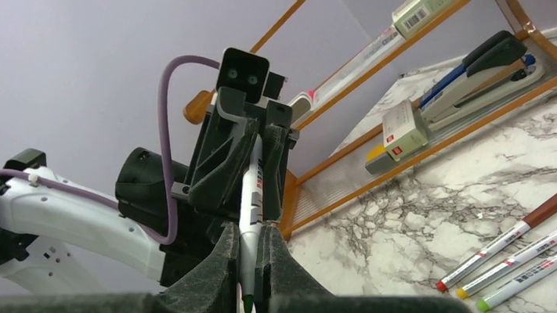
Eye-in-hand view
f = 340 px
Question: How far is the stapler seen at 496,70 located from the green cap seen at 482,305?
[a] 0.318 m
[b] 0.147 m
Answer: [a] 0.318 m

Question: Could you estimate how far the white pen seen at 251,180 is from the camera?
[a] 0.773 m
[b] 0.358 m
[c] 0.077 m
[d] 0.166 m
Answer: [d] 0.166 m

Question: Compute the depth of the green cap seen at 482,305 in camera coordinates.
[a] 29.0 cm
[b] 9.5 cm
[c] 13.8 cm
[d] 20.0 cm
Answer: [a] 29.0 cm

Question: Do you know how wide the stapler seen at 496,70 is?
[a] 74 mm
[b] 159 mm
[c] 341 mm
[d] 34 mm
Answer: [a] 74 mm

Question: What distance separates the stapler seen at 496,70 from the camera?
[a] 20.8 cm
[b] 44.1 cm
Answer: [b] 44.1 cm

